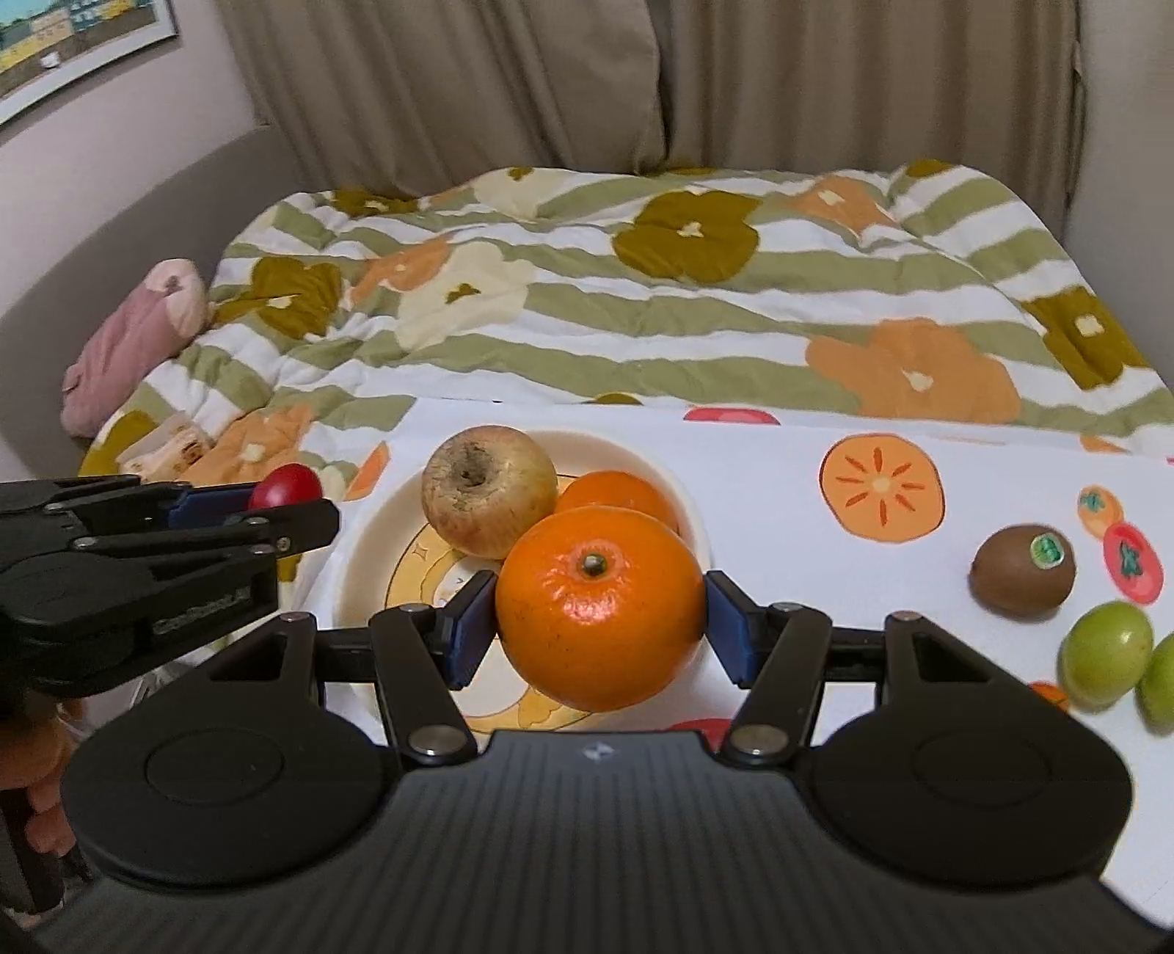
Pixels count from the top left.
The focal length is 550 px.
Query: Not the length, the width: how wide is the big orange located at (601, 594) in cm? Answer in a sentence.
Result: The true width of the big orange located at (601, 594) is 4.9 cm.
Query: Work out whether the kiwi located at (1025, 568) or the big orange located at (601, 594) is the more distant one. Answer in a sentence.
Result: Of the kiwi located at (1025, 568) and the big orange located at (601, 594), the one sitting further away is the kiwi.
